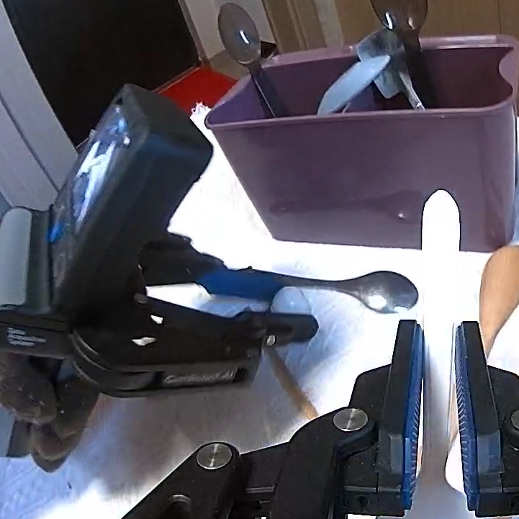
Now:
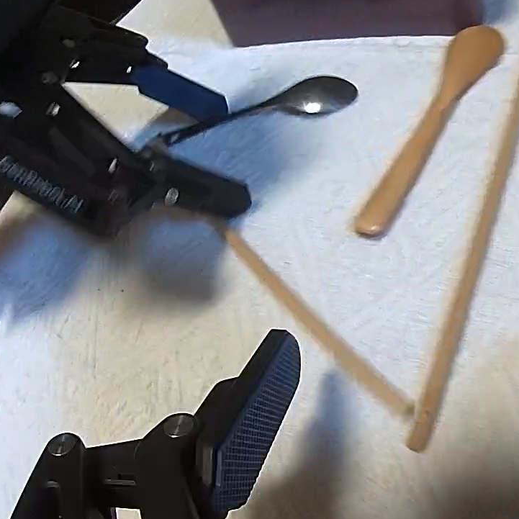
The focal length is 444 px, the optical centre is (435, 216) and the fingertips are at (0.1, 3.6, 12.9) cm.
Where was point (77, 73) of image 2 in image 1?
[146, 280]
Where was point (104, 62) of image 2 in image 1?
[166, 268]
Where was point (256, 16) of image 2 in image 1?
[295, 217]
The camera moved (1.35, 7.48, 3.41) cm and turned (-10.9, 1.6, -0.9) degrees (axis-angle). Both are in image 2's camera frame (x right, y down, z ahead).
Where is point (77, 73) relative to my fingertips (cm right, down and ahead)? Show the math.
Match in image 1: (146, 280)
Lens distortion: too large to triangulate
Estimated depth: about 15.7 cm
Right of the camera: about -17.7 cm
Down from the camera: about -7.1 cm
From the fingertips = (right, down, depth) - fingertips = (-17.7, -7.1, 15.7) - (0.1, 3.6, 12.9) = (-17.8, -10.7, 2.8) cm
Would closing now pinch that exact spot? no
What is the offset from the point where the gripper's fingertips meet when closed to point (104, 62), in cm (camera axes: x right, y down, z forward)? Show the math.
Match in image 1: (166, 268)
Lens distortion: too large to triangulate
Estimated depth: about 17.0 cm
Right of the camera: about -16.9 cm
Down from the camera: about -7.8 cm
From the fingertips = (right, down, depth) - fingertips = (-16.9, -7.8, 17.0) - (0.1, 3.6, 12.9) = (-17.0, -11.4, 4.1) cm
Would closing now pinch that exact spot? no
